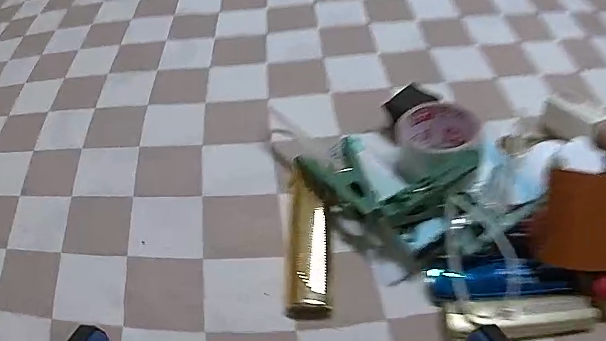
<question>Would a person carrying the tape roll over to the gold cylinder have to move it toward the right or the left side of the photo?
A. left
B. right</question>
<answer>A.</answer>
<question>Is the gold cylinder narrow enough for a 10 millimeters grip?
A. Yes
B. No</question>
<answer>B.</answer>
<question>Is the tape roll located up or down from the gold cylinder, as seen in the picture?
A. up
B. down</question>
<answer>A.</answer>
